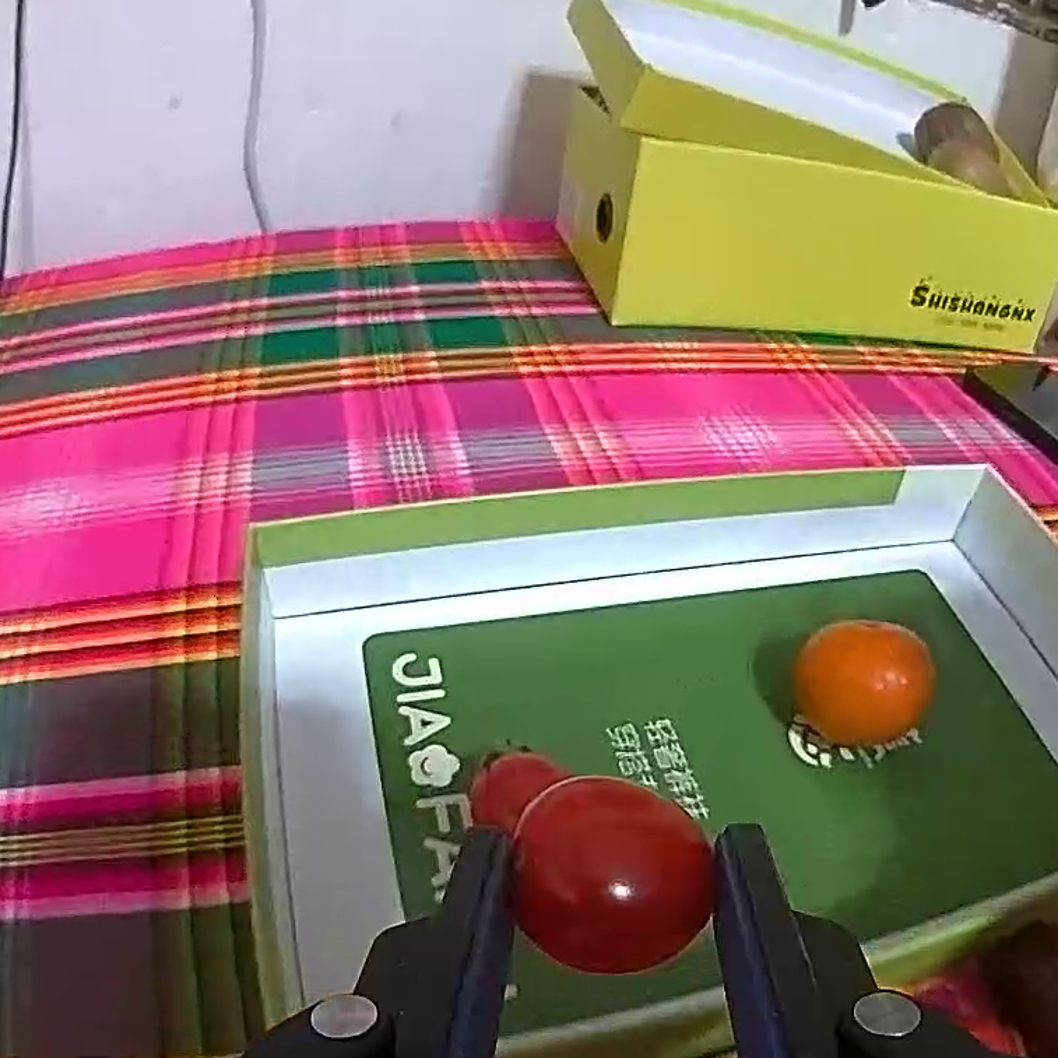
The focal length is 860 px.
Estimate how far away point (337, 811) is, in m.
0.196
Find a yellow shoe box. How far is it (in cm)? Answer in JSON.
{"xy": [747, 179], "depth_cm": 35.8}
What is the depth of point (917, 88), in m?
0.461
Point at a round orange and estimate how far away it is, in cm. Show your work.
Location: (863, 671)
Edge pixels: (864, 621), (864, 745)
Apparent size = 745 - 621 = 124 px
Real size ≈ 3.2 cm
Distance = focal length · real size / apparent size = 860 · 3.2 / 124 = 22.2 cm
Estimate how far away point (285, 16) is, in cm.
40.7
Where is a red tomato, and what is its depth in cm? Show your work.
Location: (614, 874)
Edge pixels: (613, 777), (613, 972)
Apparent size = 972 - 777 = 195 px
Real size ≈ 2.7 cm
Distance = focal length · real size / apparent size = 860 · 2.7 / 195 = 11.9 cm
